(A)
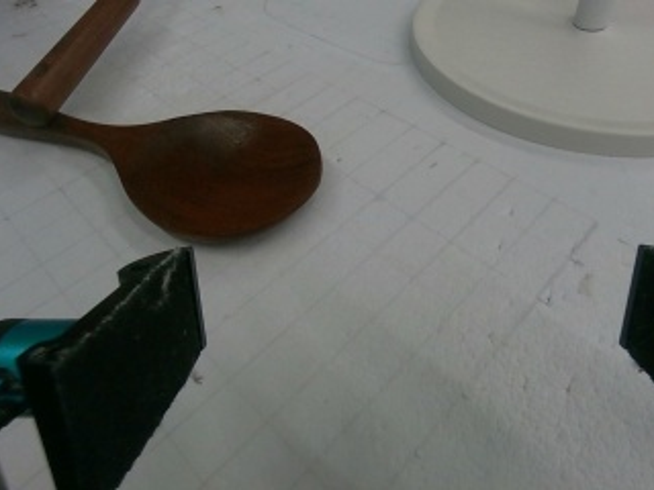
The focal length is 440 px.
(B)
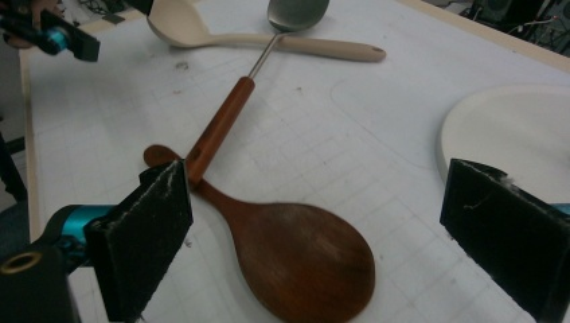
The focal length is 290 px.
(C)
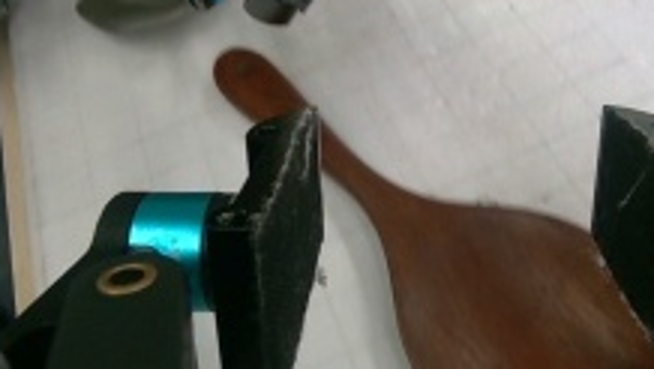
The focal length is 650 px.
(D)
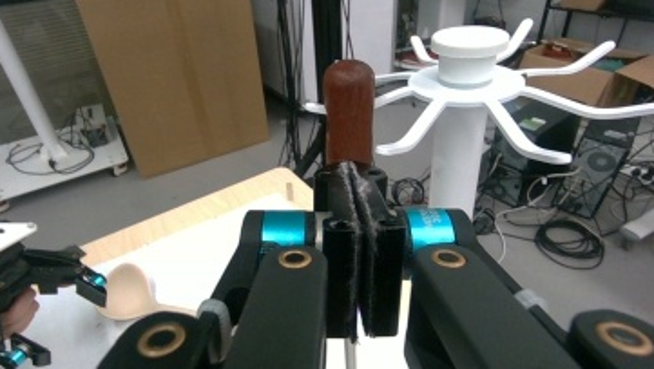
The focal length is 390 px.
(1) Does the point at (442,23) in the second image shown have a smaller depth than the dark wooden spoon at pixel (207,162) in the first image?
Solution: nope
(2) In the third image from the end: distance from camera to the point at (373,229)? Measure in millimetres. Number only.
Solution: 207
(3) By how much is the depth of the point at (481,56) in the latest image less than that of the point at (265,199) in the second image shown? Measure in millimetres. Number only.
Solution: 89
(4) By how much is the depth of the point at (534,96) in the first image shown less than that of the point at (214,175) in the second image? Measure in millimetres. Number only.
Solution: 42
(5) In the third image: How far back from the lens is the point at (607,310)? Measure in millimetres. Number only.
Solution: 191
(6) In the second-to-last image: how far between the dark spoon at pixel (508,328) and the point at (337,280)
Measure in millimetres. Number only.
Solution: 62
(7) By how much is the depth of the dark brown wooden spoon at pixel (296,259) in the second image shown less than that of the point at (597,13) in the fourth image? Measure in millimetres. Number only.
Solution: 2316
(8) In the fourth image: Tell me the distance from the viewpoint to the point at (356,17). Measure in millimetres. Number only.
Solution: 2298
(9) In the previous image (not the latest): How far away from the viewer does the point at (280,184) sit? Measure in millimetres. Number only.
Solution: 88
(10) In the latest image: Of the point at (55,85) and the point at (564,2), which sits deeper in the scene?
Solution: point at (564,2)
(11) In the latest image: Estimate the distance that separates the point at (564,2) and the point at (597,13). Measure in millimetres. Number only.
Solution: 219
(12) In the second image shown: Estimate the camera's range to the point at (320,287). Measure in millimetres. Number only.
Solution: 174
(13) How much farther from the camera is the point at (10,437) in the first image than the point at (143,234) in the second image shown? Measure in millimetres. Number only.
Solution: 78
